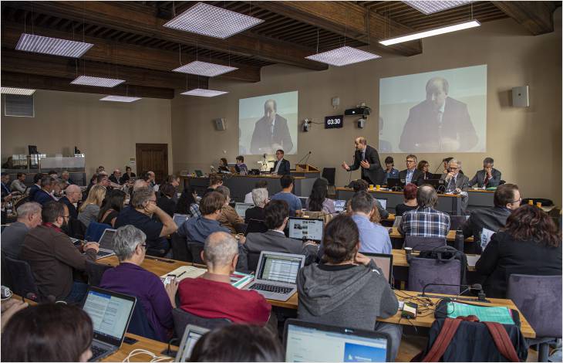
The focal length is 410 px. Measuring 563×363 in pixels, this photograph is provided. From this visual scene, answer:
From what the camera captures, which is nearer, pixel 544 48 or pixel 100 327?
pixel 100 327

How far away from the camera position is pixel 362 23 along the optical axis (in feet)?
25.0

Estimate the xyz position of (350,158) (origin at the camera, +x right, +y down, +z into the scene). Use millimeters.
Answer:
(1814, -598, 10844)

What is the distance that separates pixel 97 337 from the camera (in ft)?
6.57

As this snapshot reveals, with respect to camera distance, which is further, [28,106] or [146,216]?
[28,106]

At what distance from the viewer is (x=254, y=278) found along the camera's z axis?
114 inches

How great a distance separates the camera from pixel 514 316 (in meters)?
2.16

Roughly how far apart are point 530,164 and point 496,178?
2.47 feet

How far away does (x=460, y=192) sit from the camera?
278 inches

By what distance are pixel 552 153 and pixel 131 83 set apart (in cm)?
1103

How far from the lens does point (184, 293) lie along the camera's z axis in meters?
2.03

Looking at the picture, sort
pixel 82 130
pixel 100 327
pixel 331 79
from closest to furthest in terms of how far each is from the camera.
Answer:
pixel 100 327 < pixel 331 79 < pixel 82 130

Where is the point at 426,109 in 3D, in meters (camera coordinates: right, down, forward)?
(3.26, -1.62, 9.29)

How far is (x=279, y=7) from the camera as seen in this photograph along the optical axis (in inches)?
244

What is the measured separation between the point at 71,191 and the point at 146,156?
34.6ft

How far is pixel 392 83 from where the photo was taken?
9859 millimetres

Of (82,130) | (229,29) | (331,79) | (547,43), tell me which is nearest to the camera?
(229,29)

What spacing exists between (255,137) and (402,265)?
33.3 ft

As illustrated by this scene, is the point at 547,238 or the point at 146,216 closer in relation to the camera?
the point at 547,238

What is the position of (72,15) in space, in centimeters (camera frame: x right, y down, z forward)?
(-328, -259, 647)

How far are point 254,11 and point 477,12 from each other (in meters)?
4.26

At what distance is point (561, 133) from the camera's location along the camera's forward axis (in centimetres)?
763

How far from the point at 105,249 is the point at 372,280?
292 cm
